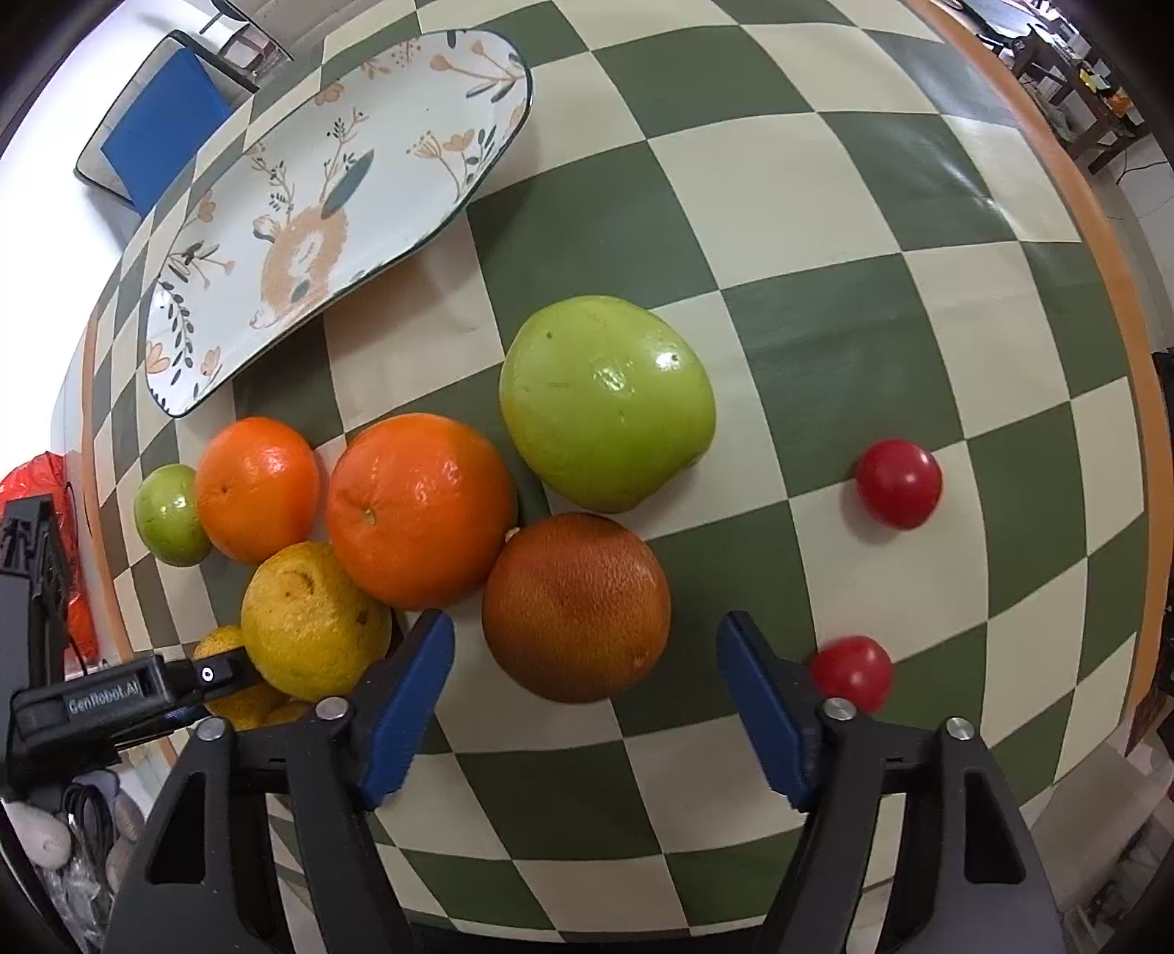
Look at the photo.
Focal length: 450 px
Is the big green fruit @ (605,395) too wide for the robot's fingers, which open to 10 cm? No
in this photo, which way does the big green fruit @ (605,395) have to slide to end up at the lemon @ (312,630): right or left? Left
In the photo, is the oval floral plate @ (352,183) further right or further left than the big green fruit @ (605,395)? Left
